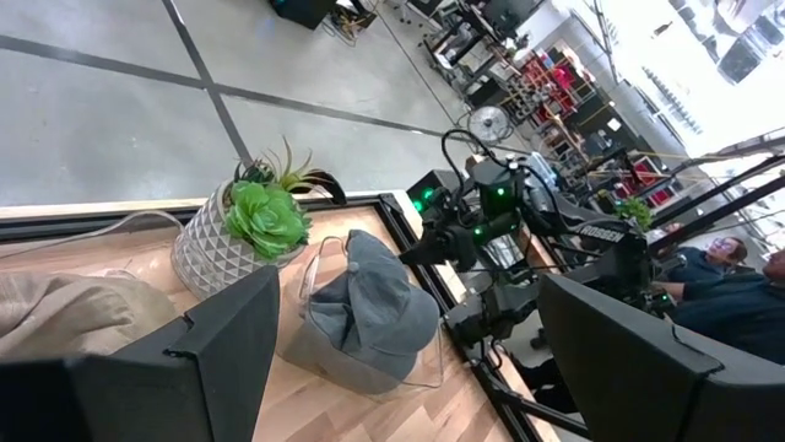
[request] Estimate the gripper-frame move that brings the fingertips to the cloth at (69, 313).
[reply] From the current fingertip position, the cloth at (69, 313) is reached by moving 0.282 m left, 0.126 m down and 0.184 m forward.
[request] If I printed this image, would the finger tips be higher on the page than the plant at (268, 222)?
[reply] No.
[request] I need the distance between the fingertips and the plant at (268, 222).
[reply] Straight-line range from the fingertips to the plant at (268, 222): 0.395 m.
